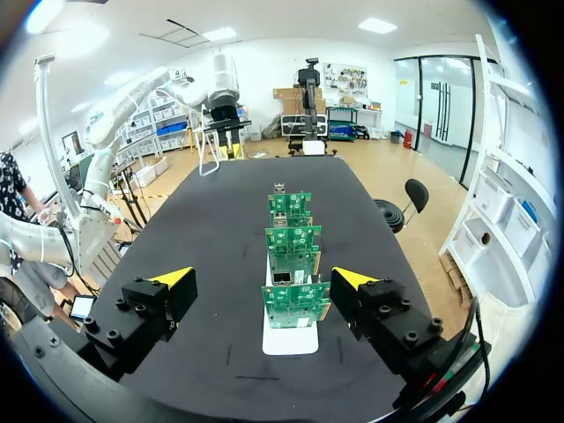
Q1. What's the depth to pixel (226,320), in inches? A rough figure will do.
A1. 10 inches

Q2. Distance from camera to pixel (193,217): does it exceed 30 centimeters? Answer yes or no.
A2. Yes

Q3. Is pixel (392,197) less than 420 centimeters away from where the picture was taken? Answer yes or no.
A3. Yes

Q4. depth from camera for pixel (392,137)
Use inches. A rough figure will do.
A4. 141 inches

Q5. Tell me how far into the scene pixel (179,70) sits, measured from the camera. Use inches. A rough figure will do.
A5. 129 inches

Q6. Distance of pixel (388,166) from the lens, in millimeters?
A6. 2483 millimeters

